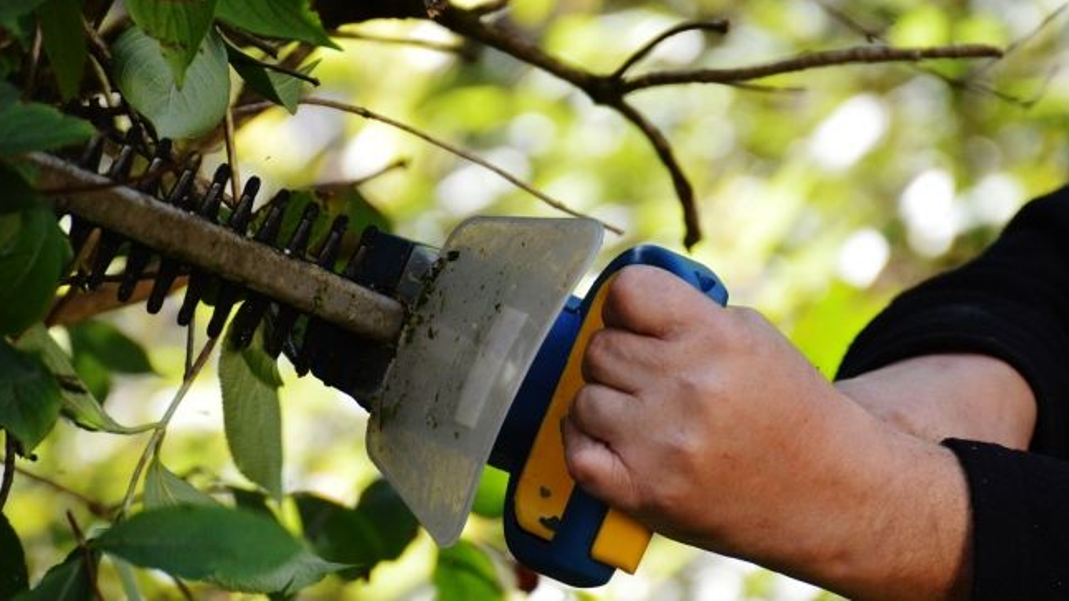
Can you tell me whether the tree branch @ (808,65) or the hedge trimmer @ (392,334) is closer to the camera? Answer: the hedge trimmer
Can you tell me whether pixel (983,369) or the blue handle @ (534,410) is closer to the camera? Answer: the blue handle @ (534,410)
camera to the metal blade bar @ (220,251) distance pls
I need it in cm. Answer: Estimated at 134.7 cm.
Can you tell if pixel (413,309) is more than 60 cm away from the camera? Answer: yes
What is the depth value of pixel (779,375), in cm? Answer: Its depth is about 142.0 cm.
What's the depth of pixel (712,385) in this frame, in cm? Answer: Somewhere near 140.1 cm.
